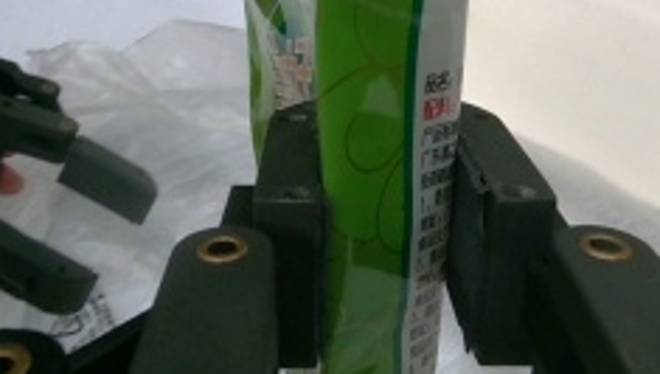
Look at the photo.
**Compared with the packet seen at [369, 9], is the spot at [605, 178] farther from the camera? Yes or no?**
Yes.

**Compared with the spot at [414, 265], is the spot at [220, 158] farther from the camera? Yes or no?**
Yes.

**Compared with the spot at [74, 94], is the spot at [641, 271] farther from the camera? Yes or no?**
No.

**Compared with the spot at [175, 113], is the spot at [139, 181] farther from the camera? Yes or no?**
No.

